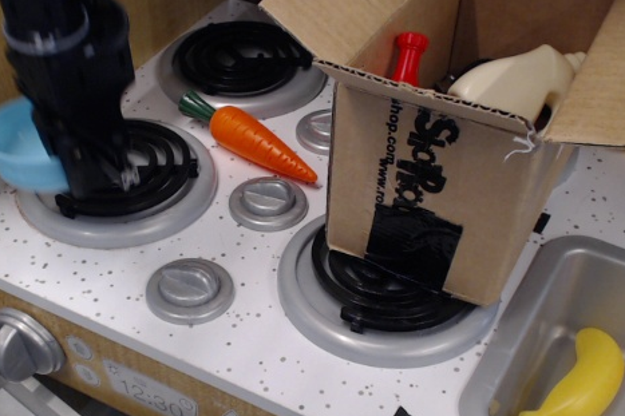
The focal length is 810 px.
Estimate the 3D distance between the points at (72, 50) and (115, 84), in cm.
4.4
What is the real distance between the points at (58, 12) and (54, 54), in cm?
1.9
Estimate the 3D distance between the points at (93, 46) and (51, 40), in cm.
2.3
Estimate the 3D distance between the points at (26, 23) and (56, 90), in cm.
3.5
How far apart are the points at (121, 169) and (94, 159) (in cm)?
2.4
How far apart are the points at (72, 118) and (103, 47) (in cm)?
3.9
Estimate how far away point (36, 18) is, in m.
0.366
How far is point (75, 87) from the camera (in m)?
0.400
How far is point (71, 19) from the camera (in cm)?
37.4
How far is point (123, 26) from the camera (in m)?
0.397
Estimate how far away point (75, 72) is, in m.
0.394
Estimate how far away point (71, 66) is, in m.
0.390
